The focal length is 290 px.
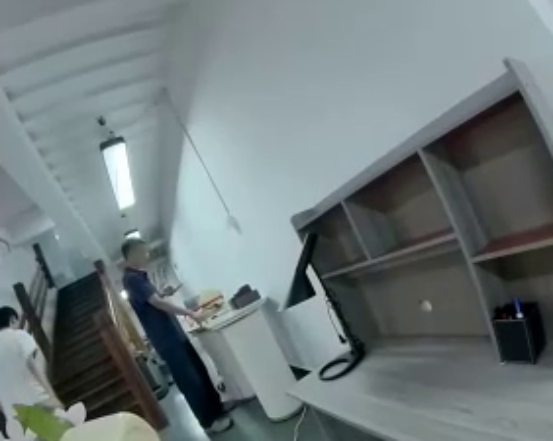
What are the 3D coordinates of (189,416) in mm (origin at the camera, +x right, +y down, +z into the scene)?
(-825, 1783, 2264)

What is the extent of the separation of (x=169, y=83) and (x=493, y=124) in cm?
226.8

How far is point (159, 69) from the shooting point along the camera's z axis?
2.209 metres

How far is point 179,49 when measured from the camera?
1917mm

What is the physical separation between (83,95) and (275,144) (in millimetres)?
1583

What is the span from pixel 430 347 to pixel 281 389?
1188 mm

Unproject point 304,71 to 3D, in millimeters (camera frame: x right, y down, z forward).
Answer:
(106, -561, 1122)

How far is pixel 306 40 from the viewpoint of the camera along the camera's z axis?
3.446 ft

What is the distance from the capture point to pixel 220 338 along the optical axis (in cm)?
180.6

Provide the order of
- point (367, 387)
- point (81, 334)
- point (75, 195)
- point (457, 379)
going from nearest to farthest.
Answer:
point (457, 379) < point (367, 387) < point (75, 195) < point (81, 334)

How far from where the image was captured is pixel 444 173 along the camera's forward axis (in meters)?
0.677

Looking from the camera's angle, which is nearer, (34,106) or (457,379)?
(457,379)

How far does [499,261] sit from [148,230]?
4.664 metres

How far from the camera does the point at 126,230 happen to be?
14.272 feet

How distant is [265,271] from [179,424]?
166.3 centimetres

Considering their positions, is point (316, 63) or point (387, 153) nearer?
point (387, 153)

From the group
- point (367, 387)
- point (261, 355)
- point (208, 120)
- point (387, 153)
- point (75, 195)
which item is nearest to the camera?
point (367, 387)

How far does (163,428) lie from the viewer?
2.207 metres

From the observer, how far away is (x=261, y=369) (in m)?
1.698

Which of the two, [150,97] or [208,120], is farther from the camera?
[150,97]

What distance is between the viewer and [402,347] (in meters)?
0.943

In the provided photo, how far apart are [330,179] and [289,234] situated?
503 mm

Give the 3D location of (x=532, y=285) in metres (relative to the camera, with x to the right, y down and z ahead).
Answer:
(0.645, 0.119, 0.610)
